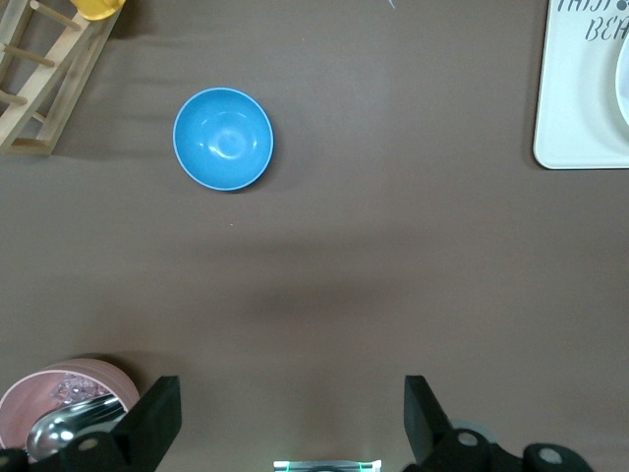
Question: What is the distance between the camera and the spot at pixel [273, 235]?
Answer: Approx. 58.9 centimetres.

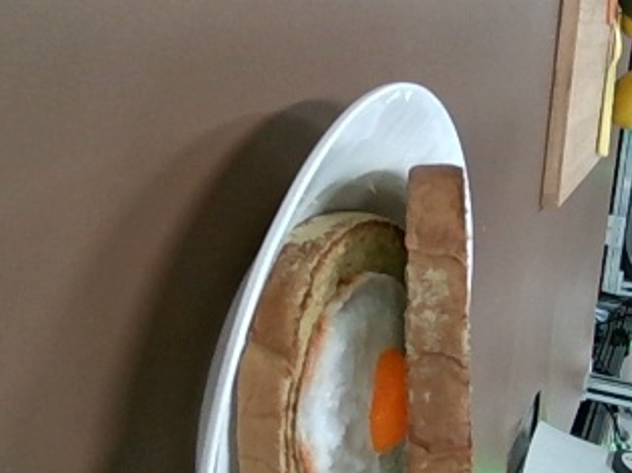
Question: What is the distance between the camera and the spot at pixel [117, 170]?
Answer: Approx. 18.2 centimetres.

